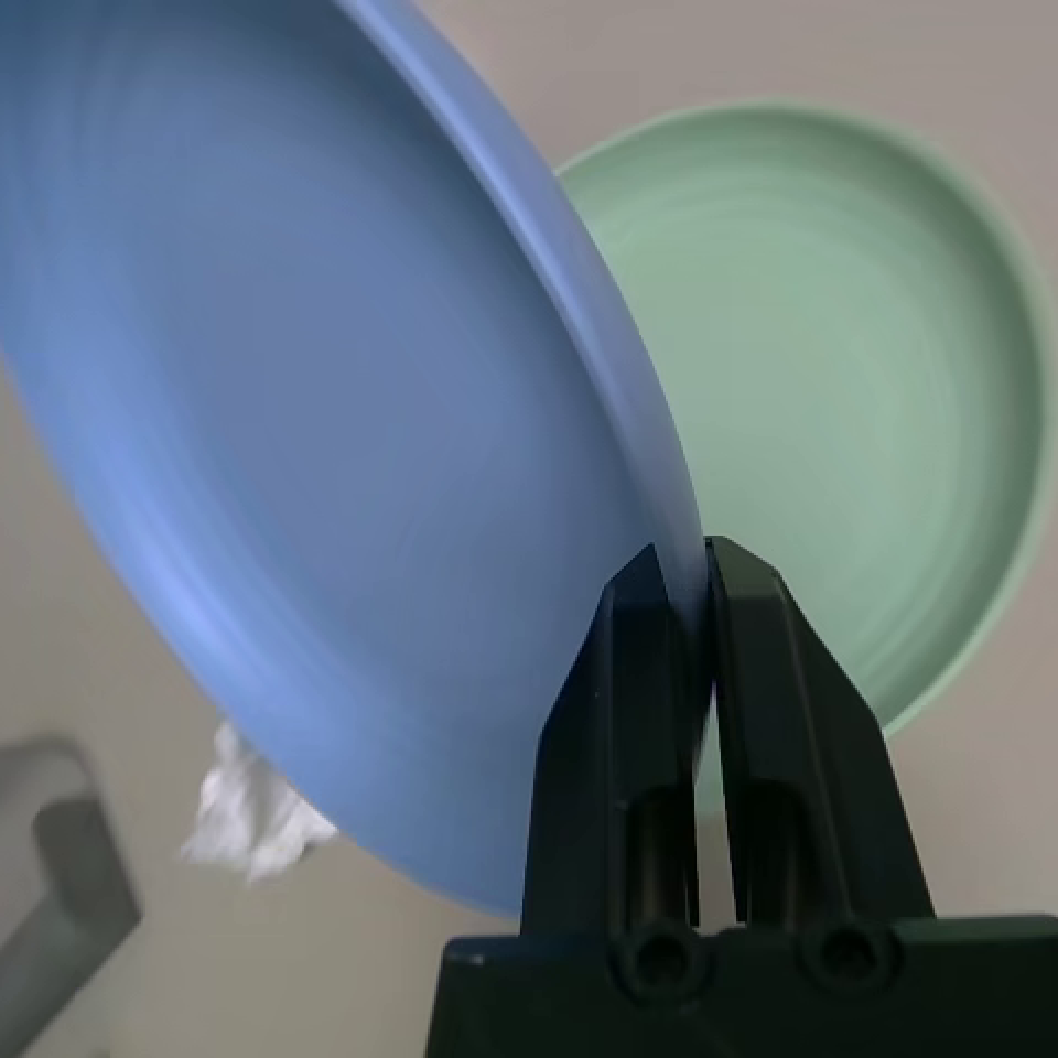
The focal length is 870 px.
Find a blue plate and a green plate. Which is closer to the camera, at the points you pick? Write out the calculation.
Blue plate: at (322, 351), depth ≈ 16.1 cm
Green plate: at (838, 307), depth ≈ 24.2 cm
Depths: 16.1 < 24.2
Answer: blue plate
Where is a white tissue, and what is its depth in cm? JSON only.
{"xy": [254, 827], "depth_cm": 28.7}
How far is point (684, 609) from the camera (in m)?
0.109
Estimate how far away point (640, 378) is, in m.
0.097
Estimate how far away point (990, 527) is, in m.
0.210
